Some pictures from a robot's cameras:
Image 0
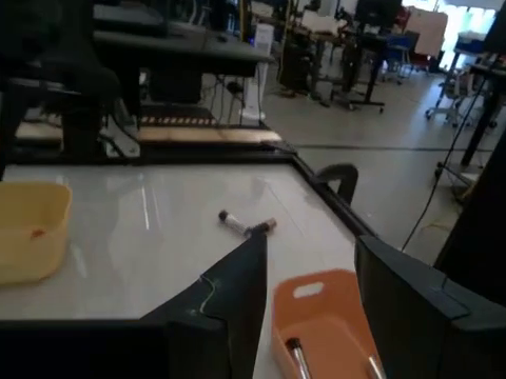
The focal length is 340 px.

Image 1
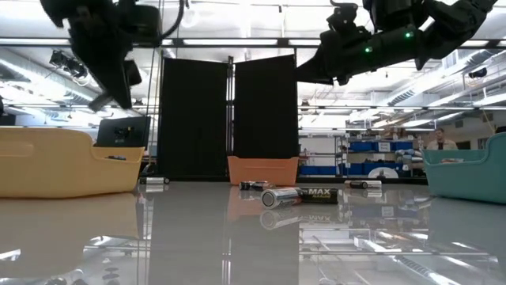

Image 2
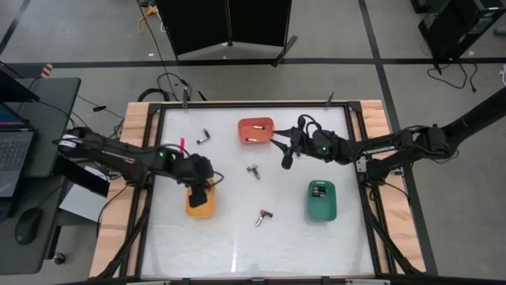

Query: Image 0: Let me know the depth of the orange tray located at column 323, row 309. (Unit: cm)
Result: 33.8 cm
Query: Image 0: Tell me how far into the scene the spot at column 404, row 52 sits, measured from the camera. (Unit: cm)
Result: 512.3 cm
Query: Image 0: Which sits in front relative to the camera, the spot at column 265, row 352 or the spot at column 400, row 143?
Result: the spot at column 265, row 352
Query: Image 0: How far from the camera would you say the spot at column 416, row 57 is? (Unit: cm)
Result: 535.5 cm
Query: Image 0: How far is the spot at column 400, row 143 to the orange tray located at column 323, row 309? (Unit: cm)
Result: 380.4 cm
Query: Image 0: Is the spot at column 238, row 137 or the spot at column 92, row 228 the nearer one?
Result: the spot at column 92, row 228
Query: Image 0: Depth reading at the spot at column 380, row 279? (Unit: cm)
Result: 8.3 cm
